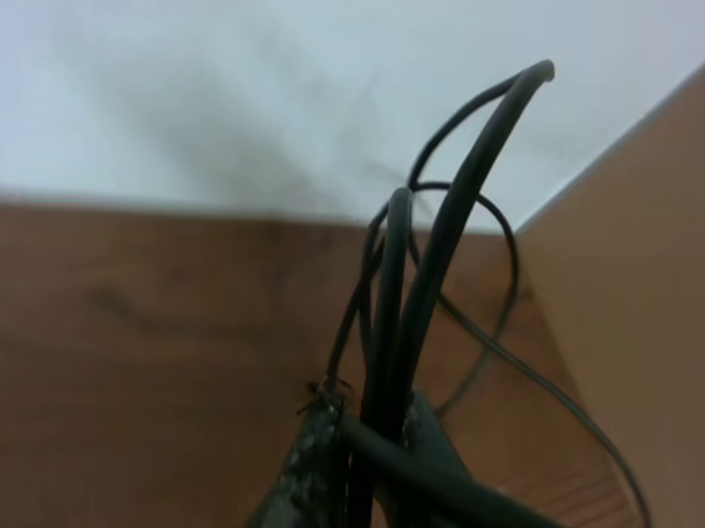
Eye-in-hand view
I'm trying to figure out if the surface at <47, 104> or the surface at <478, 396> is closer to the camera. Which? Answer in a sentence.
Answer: The surface at <47, 104> is in front.
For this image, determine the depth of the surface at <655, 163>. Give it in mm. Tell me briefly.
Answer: 371 mm from the camera.
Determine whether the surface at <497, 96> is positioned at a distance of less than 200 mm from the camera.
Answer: no
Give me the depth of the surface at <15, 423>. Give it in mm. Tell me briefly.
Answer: Looks like 246 mm.
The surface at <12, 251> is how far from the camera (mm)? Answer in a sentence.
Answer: I'd say 290 mm.
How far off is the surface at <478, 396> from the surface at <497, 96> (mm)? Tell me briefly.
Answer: 234 mm or so.
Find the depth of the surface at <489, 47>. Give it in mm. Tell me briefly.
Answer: Somewhere near 285 mm.
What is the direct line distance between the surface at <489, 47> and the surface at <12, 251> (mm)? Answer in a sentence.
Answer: It comes to 315 mm.
